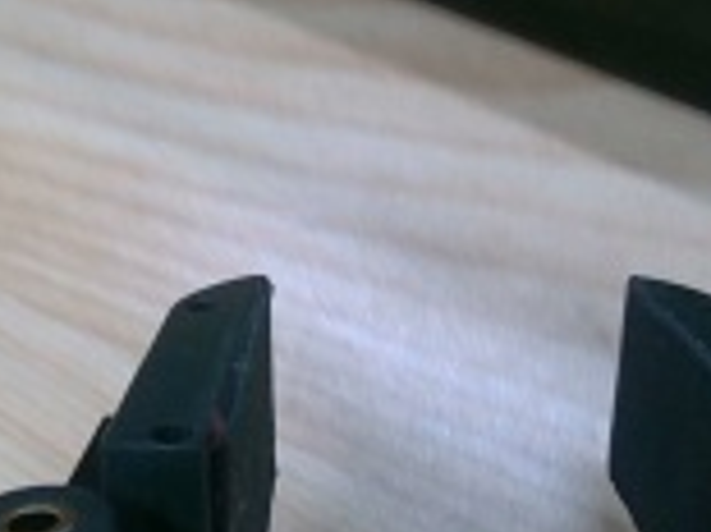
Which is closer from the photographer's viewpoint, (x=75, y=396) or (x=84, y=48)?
(x=75, y=396)

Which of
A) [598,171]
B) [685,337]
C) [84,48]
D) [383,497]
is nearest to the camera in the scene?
[685,337]

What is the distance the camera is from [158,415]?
74 millimetres

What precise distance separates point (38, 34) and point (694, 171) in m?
0.107

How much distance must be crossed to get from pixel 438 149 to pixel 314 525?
0.058 meters

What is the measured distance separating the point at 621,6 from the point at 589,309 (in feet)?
0.137

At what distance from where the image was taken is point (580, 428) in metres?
0.119

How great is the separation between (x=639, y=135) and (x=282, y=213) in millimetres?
52

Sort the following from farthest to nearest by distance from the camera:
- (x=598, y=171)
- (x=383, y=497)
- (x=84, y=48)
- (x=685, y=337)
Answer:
(x=84, y=48) > (x=598, y=171) > (x=383, y=497) > (x=685, y=337)

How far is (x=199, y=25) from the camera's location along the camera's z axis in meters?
0.165

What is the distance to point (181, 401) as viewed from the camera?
7.6 cm

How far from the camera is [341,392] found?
0.411ft

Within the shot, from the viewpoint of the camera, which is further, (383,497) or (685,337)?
(383,497)

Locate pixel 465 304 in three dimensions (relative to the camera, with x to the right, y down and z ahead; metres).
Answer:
(0.014, 0.005, 0.130)

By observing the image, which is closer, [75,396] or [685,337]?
[685,337]

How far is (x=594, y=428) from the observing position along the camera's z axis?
11.9 cm

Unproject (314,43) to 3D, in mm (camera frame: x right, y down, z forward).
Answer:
(-6, -35, 160)

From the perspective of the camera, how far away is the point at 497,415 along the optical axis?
12.1cm

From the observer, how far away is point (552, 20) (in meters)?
0.146

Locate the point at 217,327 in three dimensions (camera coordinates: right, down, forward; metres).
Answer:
(-0.012, 0.006, 0.089)

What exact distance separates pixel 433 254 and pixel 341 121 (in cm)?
2.8

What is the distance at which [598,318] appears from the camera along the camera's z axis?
12.7 centimetres
